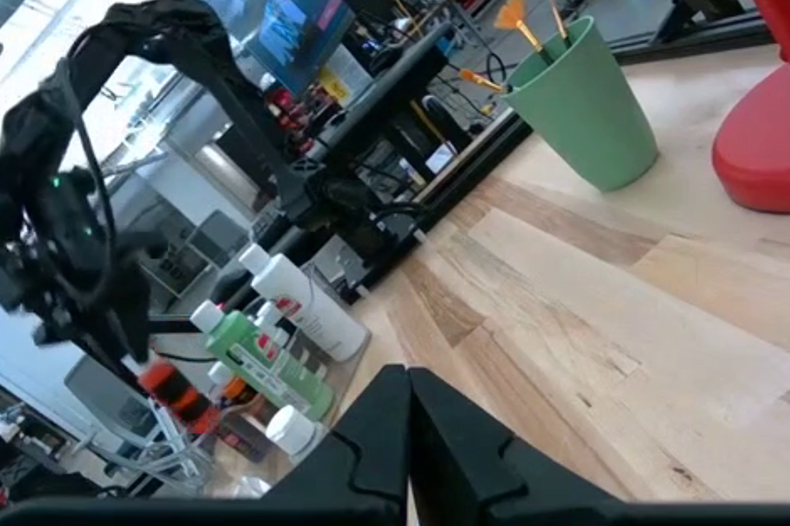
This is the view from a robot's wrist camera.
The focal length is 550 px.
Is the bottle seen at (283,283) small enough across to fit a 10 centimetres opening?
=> yes
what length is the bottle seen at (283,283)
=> I'd say 16.9 centimetres.
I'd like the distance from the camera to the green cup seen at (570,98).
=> Maybe 41.0 centimetres.
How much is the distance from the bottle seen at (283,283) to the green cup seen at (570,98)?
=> They're about 32.9 centimetres apart.
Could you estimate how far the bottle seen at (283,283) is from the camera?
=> Its depth is about 59.0 centimetres.
